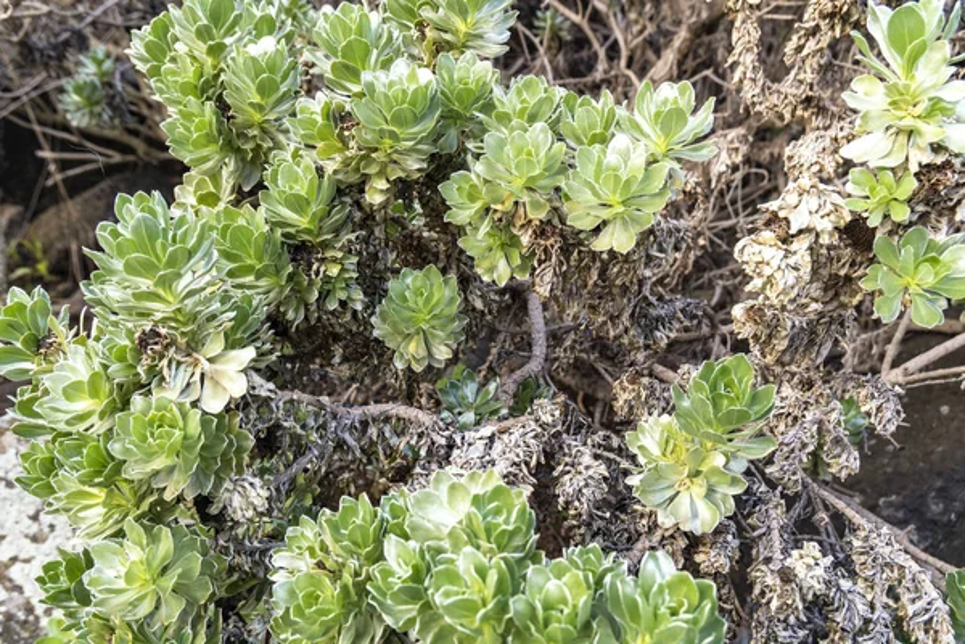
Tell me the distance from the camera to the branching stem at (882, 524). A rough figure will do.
~1.21 m
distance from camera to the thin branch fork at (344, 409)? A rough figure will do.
~1.15 m
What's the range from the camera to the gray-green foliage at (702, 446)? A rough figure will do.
~1.01 m
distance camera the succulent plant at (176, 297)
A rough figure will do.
~1.00 m
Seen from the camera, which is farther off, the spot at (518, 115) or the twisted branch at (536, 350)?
the twisted branch at (536, 350)
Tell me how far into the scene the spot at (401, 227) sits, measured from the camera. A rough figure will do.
~1.20 m
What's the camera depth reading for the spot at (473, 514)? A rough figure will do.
~0.92 m
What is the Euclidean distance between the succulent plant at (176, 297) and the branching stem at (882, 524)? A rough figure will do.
~0.70 m
